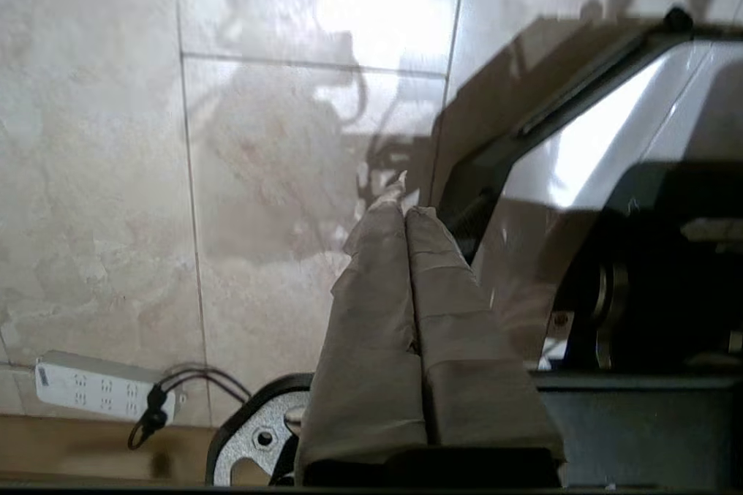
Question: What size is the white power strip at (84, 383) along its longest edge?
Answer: That's around 191 millimetres.

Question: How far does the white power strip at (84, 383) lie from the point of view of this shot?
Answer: 792 millimetres or so.

